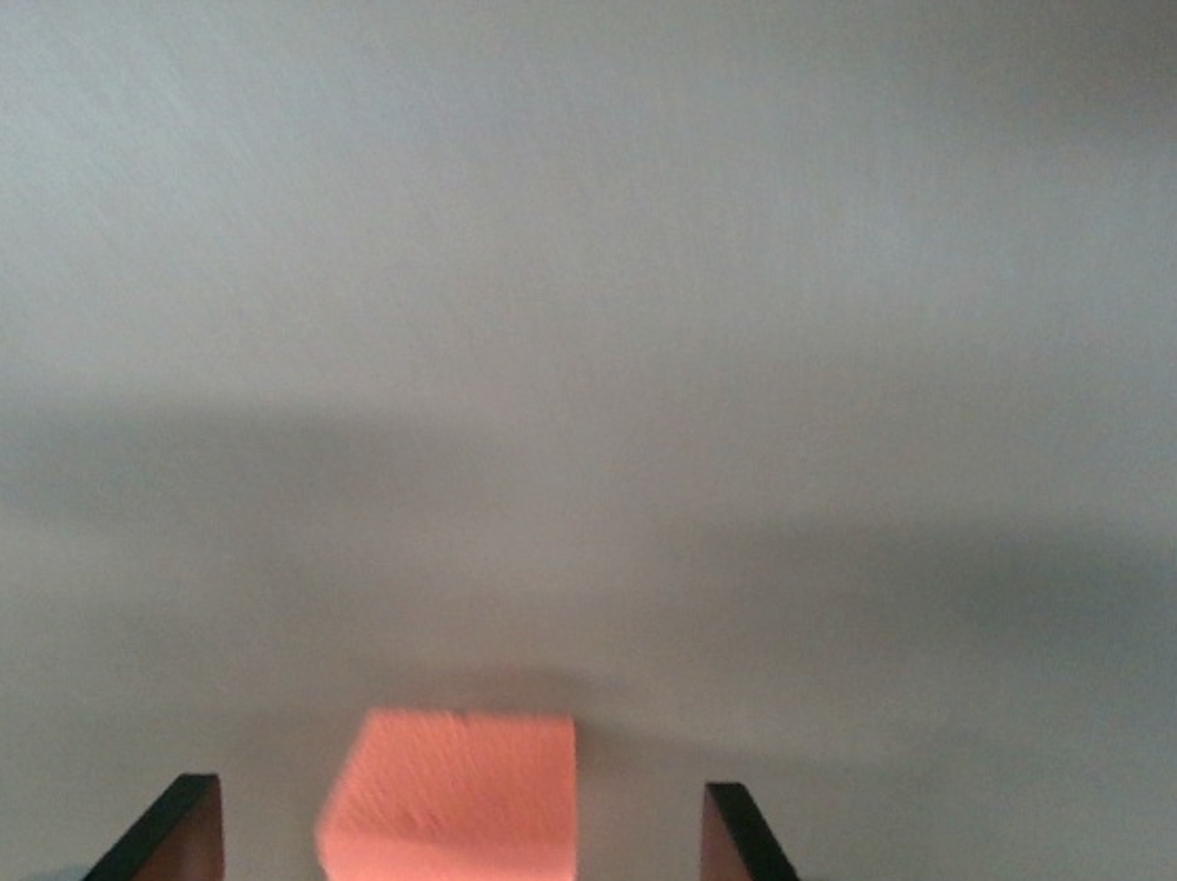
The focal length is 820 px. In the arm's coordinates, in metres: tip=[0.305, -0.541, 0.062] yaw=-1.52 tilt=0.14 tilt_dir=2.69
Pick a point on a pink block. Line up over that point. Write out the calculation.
Pink block: pixel (450, 820)
Going straight down, the gripper lands at: (495, 680)
Error right in the image: about -0.007 m
Error up in the image: about -0.017 m
Image right, in the arm's axes = (cos(yaw), sin(yaw)) = (cos(-1.52), sin(-1.52)) = (0.051, -0.999)
Image up, in the arm's axes = (-sin(yaw), cos(yaw)) = (0.999, 0.051)
Move = error right * image right + error up * image up = -0.007 * (0.051, -0.999) + (-0.017) * (0.999, 0.051) = (-0.017, 0.006) m
New position = tip + move = (0.305, -0.541) + (-0.017, 0.006) = (0.288, -0.535) m
Length of the move = sqrt((-0.017)^2 + 0.006^2) = 0.018 m
Lined up before moving (within 0.02 m)? 0.018 < 0.02, so yes
